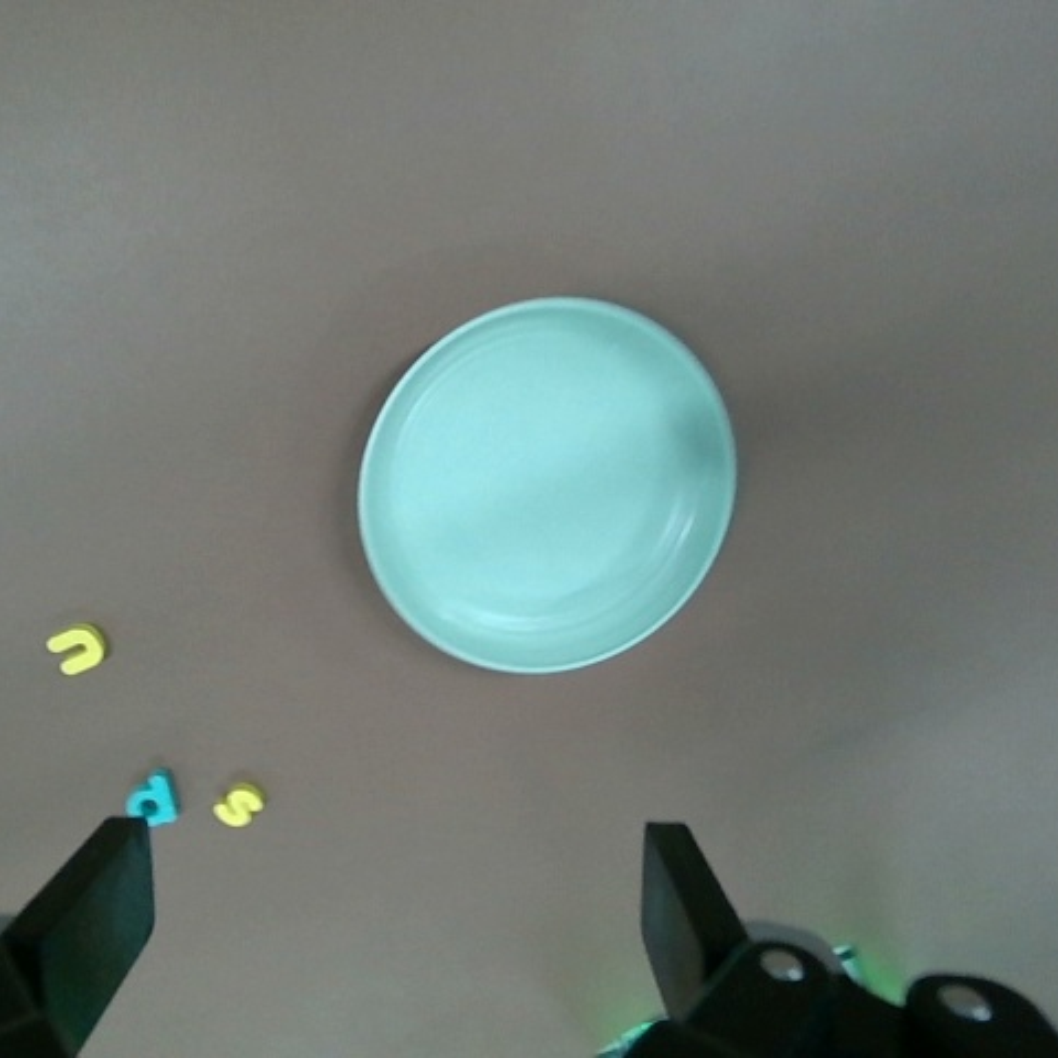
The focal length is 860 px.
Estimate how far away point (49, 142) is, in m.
0.382
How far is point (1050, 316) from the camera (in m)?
0.475
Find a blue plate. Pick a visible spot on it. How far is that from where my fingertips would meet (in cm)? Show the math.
Where the fingertips would meet: at (405, 842), depth: about 16.4 cm
Blue plate: at (547, 479), depth: about 46.0 cm
Ahead = object depth - fingertip depth = 46.0 - 16.4 = 29.6 cm
Right of the fingertips: about 5.7 cm
Down from the fingertips: about -8.8 cm
Straight-line distance = sqrt(ahead^2 + right^2 + down^2) = sqrt(29.6^2 + 5.7^2 + (-8.8)^2) = 31.4 cm
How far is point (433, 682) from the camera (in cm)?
49.1
